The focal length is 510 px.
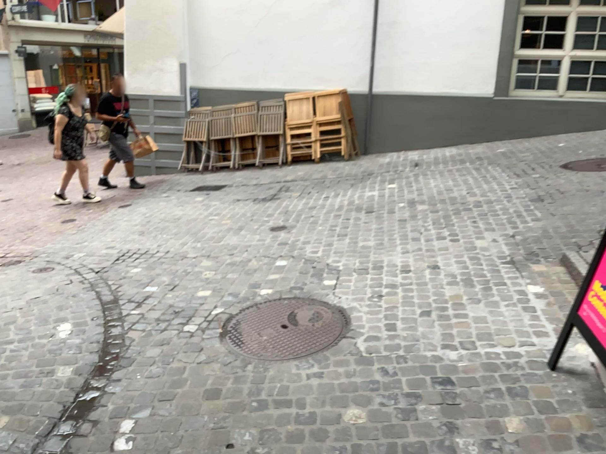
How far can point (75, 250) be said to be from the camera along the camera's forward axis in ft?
15.0

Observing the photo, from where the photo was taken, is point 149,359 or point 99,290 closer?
point 149,359

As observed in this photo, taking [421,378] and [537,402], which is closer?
[537,402]

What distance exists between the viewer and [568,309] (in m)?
2.81

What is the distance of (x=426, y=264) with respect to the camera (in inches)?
139

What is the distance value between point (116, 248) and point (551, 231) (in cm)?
362

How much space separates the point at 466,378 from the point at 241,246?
2432 millimetres

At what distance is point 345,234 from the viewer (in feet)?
14.1

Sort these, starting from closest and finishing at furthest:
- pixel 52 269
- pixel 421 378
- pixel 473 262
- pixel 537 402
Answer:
pixel 537 402, pixel 421 378, pixel 473 262, pixel 52 269

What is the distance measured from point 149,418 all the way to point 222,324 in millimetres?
845

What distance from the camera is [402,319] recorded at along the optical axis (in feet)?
9.36

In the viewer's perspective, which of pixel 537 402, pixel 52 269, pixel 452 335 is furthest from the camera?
pixel 52 269

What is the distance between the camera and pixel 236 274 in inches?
147

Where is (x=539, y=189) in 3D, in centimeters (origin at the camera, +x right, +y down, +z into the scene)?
(227, -36, 477)

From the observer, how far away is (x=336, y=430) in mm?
2051

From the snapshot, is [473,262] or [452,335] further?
[473,262]

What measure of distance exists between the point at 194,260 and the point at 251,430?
219 cm

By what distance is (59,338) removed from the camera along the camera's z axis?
2863 mm

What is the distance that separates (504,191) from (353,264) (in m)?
2.04

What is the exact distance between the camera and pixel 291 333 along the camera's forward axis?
282 centimetres

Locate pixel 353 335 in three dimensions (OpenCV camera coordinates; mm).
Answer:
(295, 585, 2738)

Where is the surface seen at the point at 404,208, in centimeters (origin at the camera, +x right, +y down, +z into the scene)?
(100, -18, 475)

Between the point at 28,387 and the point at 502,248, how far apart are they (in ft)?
10.1
